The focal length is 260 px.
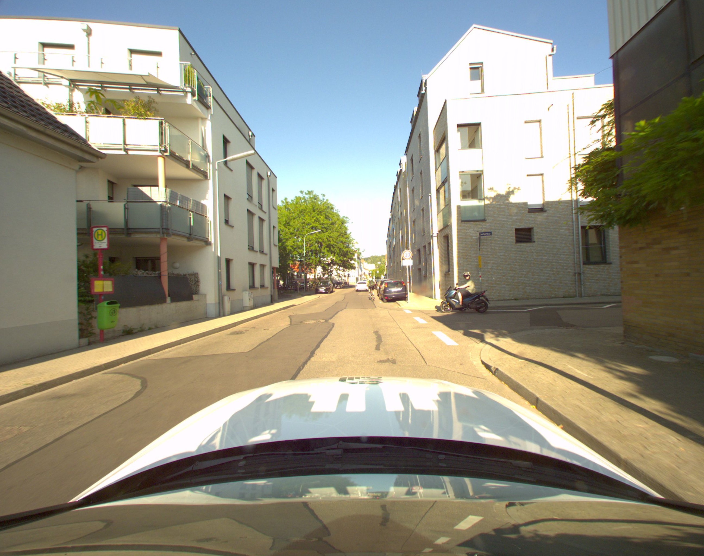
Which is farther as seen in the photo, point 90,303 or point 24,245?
point 90,303

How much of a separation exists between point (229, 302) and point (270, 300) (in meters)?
6.22

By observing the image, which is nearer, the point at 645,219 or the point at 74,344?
the point at 645,219

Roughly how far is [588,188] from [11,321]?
12415mm

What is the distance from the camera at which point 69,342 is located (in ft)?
20.6

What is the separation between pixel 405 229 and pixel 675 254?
26049 millimetres

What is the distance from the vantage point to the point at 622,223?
189 inches

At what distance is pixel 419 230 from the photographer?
21.7 metres

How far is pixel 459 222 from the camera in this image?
14235 millimetres

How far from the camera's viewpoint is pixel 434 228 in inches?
681

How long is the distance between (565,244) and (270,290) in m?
18.3

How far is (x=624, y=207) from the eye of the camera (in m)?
4.48

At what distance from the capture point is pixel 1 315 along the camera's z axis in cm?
511

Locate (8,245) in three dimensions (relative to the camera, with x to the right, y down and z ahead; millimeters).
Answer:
(-6886, -601, 5210)

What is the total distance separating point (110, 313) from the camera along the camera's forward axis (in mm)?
6964

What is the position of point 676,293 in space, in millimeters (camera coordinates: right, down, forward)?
(5025, 258, 4143)

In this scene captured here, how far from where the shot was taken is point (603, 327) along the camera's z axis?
6.45m

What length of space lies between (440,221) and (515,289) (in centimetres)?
602

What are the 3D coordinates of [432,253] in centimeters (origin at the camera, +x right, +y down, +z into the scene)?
(504, -150, 1749)

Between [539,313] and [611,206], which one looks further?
[539,313]

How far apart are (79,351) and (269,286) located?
13.6 metres

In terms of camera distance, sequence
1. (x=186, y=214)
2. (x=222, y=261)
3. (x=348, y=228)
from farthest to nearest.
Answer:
(x=348, y=228)
(x=222, y=261)
(x=186, y=214)

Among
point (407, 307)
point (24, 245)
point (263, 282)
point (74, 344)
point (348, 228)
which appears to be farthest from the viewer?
point (348, 228)
